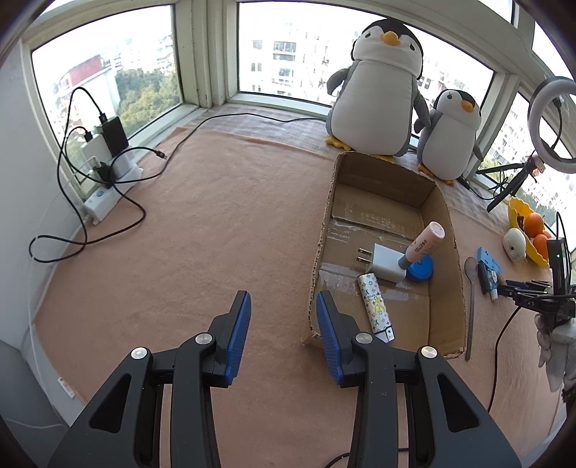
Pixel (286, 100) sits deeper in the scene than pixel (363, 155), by 211 mm.
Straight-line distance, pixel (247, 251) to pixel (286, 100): 454 mm.
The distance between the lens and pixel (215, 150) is 381 mm.
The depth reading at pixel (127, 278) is 227 mm.
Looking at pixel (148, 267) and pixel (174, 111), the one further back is pixel (174, 111).
